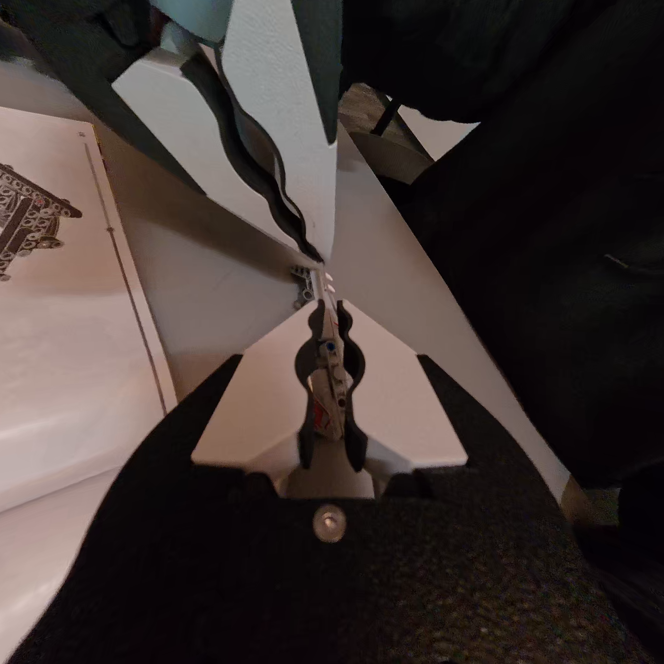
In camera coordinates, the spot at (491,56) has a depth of 22 centimetres.
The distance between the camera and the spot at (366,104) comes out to 230 centimetres.
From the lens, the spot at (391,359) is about 10 centimetres away.
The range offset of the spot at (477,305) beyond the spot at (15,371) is 18 centimetres.
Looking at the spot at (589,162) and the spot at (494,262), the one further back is the spot at (494,262).
